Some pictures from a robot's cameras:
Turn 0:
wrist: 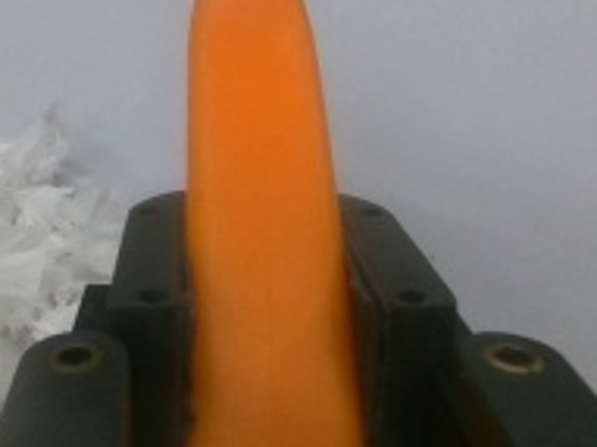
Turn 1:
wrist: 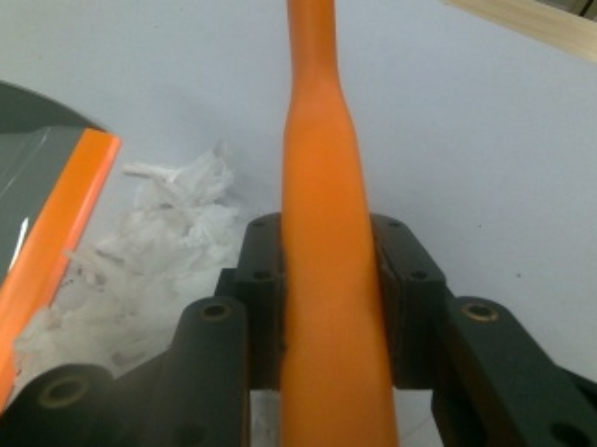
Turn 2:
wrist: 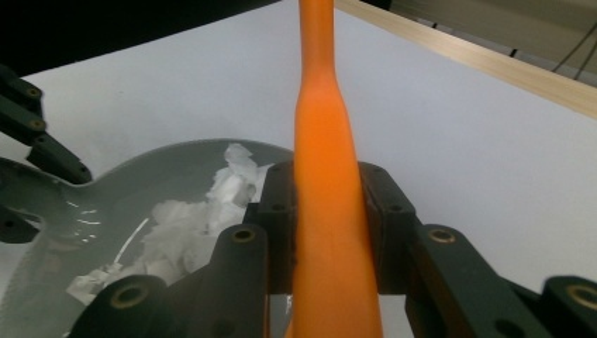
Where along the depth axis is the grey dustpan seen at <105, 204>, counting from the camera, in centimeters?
20.0 cm

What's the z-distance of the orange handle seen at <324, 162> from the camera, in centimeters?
10.0 cm

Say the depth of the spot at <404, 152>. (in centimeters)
24.3 cm

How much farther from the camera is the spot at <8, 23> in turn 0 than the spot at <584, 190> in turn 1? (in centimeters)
9.6 cm

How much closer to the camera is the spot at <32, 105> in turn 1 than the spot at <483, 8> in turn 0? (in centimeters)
9.0 cm

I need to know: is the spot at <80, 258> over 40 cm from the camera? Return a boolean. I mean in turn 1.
False

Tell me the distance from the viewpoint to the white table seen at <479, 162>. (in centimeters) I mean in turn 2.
23.4 cm

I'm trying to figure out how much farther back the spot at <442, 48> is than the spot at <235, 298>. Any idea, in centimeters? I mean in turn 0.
19.7 cm

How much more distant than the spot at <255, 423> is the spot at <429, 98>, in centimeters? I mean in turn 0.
18.7 cm

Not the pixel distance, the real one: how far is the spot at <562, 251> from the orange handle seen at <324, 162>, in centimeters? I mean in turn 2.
18.0 cm

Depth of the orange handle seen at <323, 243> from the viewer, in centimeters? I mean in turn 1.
9.3 cm

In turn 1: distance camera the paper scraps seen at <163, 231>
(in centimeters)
17.1 cm

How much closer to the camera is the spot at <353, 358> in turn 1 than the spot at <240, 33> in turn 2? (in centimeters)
32.0 cm

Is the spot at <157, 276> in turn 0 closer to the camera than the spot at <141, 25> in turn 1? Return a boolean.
True

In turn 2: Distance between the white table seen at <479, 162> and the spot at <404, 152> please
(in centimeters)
5.6 cm

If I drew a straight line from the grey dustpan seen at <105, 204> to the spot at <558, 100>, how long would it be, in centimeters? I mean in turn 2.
42.8 cm

